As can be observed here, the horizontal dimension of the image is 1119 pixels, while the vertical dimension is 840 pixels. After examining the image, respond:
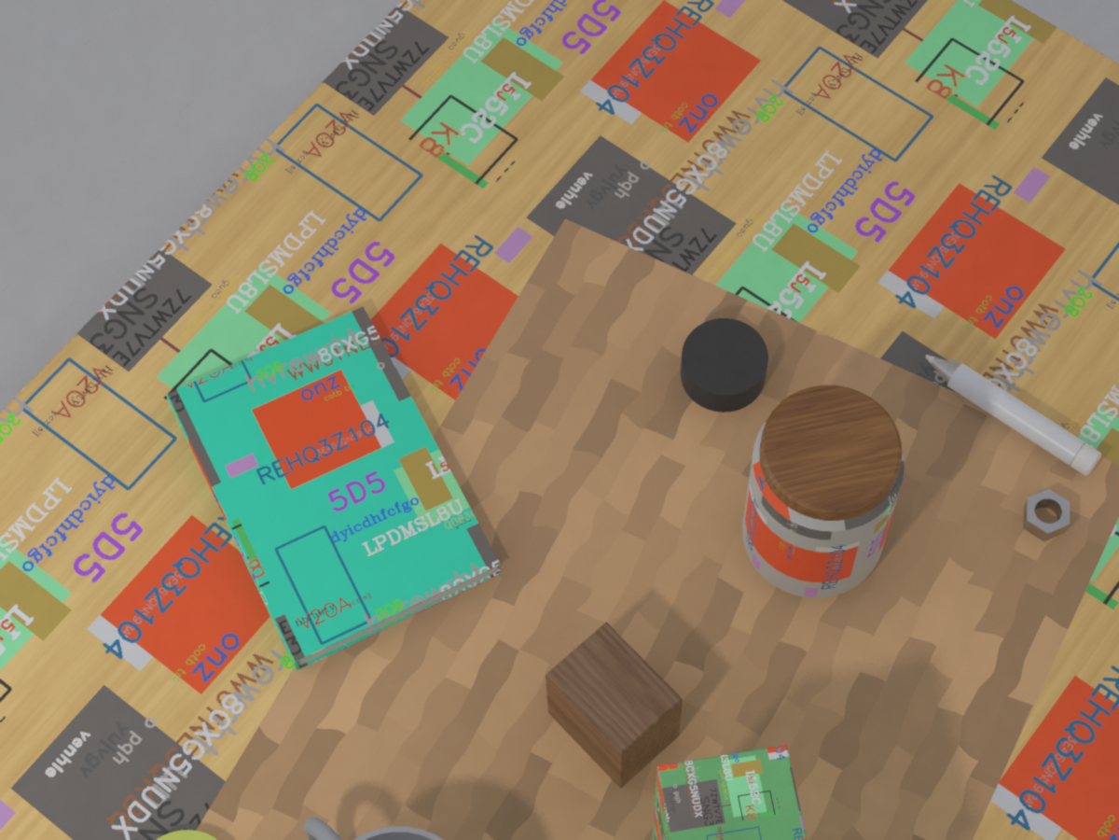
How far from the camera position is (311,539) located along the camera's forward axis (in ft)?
4.444

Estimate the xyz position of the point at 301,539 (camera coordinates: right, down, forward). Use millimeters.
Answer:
(-157, 73, 1354)

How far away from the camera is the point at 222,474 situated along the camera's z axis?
1.374 m

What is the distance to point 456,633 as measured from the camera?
134.3 cm

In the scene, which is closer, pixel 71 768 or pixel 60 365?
pixel 71 768

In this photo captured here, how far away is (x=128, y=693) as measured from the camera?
133.0 cm

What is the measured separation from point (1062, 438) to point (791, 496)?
22.8 cm

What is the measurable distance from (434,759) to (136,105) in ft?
4.636

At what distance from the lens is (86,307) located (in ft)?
7.971

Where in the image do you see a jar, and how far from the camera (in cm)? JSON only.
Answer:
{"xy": [821, 491], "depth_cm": 123.7}

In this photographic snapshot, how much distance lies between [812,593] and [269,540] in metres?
0.330

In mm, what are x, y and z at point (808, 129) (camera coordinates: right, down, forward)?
(167, -195, 1493)

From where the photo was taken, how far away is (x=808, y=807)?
129.2 cm

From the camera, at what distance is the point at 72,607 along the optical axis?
1355 mm

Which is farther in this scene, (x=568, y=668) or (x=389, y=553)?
(x=389, y=553)

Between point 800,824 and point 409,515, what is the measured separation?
0.356m

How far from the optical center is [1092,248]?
145.0 centimetres

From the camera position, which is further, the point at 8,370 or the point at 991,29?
the point at 8,370

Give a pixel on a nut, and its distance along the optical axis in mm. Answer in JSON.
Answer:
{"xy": [1052, 504], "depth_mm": 1364}
